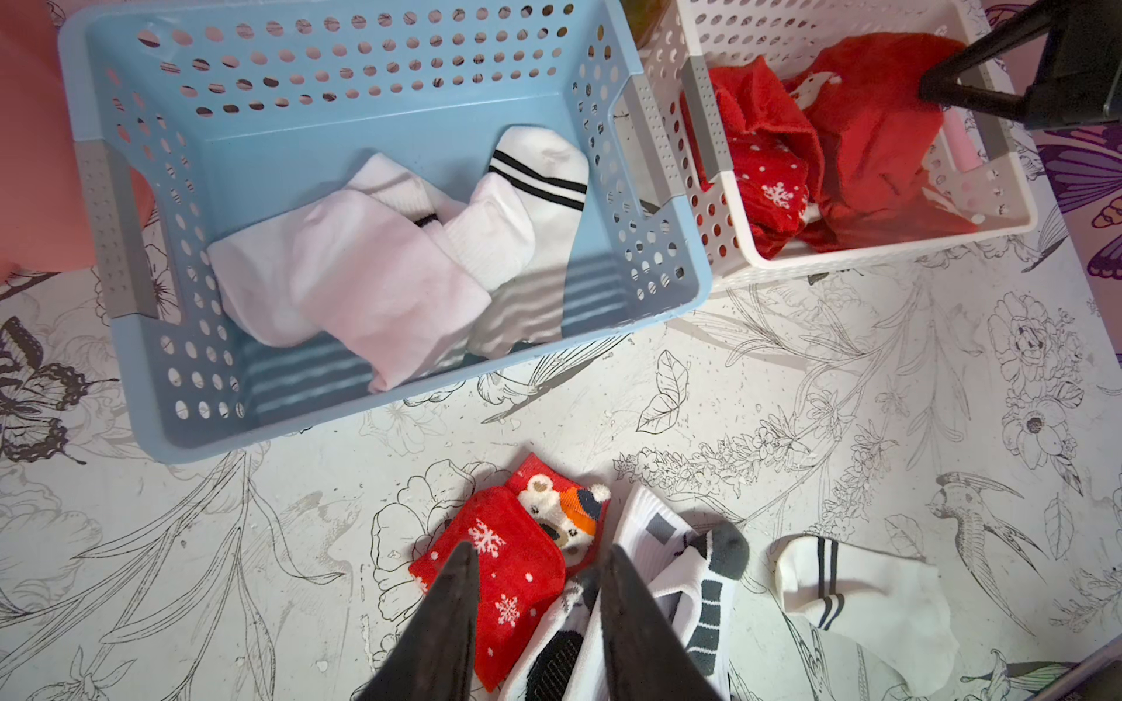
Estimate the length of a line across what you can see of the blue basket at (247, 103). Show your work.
True size ≈ 29.6 cm
Edge pixels: (97, 247), (648, 84)
Apparent size = √((648 - 97)² + (247 - 84)²) = 575 px
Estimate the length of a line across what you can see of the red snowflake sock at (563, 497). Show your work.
True size ≈ 7.3 cm
Edge pixels: (534, 455), (597, 545)
Apparent size = √((597 - 534)² + (545 - 455)²) = 110 px
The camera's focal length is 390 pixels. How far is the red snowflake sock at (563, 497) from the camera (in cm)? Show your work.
Distance = focal length × true size / apparent size = 390 × 7.3 / 110 = 25.9 cm
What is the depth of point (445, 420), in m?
0.272
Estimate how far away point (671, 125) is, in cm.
30.5
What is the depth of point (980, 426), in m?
0.384
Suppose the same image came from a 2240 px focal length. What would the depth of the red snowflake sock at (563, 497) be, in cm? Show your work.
Distance = focal length × true size / apparent size = 2240 × 7.3 / 110 = 148.7 cm
